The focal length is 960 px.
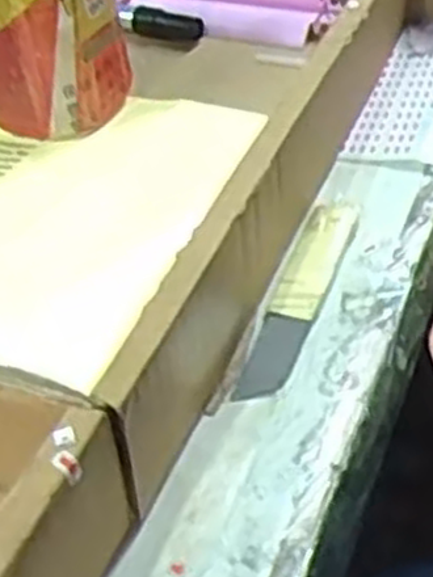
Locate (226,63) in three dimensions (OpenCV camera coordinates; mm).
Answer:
(5, -120, 506)

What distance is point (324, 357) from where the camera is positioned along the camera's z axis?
1.186 feet

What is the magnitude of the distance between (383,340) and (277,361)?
4.2cm

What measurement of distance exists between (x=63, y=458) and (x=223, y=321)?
0.10m

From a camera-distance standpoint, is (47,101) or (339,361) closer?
(339,361)

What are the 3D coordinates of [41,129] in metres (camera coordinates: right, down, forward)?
(-0.083, -0.076, 0.456)

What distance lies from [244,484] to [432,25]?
0.31 metres

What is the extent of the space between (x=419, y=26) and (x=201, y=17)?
123 millimetres

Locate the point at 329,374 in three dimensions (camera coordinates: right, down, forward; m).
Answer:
(0.042, 0.031, 0.356)

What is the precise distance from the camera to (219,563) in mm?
304

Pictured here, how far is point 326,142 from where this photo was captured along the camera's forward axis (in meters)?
0.42

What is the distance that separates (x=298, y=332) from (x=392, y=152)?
0.12m

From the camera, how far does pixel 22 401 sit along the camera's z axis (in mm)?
285

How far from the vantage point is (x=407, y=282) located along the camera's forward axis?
0.39m

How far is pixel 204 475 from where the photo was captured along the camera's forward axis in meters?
0.33

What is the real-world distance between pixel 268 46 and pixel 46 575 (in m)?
0.33

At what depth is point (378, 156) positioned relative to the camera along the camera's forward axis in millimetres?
444

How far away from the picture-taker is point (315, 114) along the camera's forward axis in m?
0.40

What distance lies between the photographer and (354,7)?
0.44 metres
